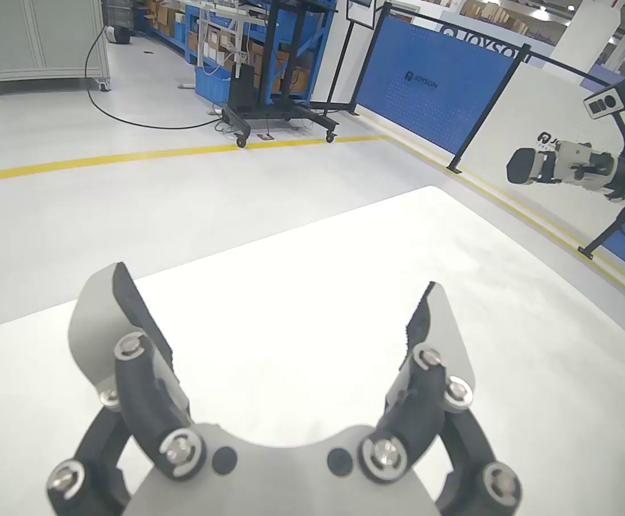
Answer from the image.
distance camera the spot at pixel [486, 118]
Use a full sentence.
In camera coordinates, the spot at pixel [486, 118] has a depth of 9.0 feet.
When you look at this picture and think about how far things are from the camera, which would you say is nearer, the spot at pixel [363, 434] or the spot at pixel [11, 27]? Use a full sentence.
The spot at pixel [363, 434] and the spot at pixel [11, 27] differ in depth, and the closer of them is the spot at pixel [363, 434].
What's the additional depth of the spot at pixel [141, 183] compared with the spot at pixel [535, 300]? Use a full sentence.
Seen from the camera, the spot at pixel [141, 183] lies further off than the spot at pixel [535, 300] by about 2.8 feet.
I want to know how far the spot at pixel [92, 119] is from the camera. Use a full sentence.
The spot at pixel [92, 119] lies at roughly 5.8 feet from the camera.
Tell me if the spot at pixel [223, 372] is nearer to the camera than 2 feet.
yes
